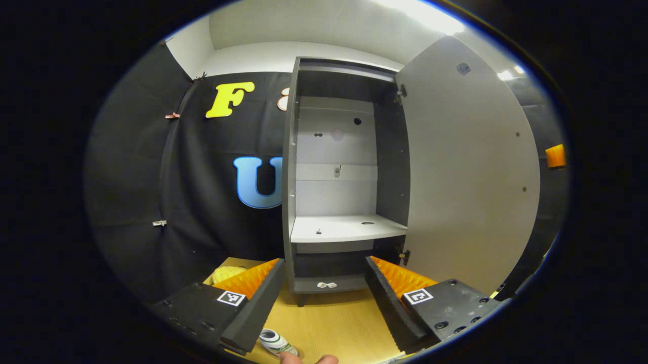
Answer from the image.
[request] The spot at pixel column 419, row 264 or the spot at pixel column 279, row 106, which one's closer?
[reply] spot at pixel column 419, row 264
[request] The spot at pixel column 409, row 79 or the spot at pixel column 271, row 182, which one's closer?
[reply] spot at pixel column 409, row 79
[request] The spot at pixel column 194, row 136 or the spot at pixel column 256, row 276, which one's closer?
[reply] spot at pixel column 256, row 276
